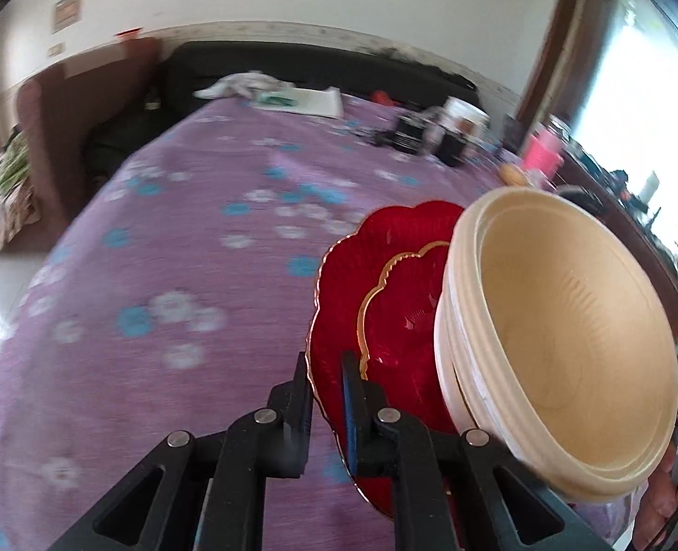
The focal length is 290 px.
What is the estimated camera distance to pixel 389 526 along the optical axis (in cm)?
10.6

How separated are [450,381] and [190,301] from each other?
166mm

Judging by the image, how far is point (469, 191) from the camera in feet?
1.31

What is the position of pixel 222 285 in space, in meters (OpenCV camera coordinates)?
(-0.082, 0.007, 0.191)

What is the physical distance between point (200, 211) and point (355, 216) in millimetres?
150

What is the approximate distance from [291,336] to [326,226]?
0.12 m

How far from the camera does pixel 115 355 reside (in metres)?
0.13

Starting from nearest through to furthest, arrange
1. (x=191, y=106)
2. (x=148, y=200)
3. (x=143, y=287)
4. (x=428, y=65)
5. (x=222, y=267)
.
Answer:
1. (x=143, y=287)
2. (x=222, y=267)
3. (x=148, y=200)
4. (x=191, y=106)
5. (x=428, y=65)

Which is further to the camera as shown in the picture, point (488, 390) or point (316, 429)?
point (316, 429)

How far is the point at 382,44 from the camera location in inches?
49.28

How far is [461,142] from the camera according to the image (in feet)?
1.40

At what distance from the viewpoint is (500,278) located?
135 millimetres

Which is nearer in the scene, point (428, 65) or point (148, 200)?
point (148, 200)

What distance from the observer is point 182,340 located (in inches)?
6.12

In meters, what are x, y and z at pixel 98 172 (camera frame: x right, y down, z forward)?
(-1.044, -0.465, 0.853)

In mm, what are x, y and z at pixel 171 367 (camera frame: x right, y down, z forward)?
(-99, 54, 142)

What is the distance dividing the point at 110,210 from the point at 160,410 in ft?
0.65

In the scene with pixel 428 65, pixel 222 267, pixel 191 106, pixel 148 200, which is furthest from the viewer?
pixel 428 65

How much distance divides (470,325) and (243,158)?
12.78 inches

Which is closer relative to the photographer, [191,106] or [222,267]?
[222,267]

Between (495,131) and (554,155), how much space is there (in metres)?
1.51

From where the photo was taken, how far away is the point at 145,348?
0.14m

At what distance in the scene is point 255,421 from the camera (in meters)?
0.07
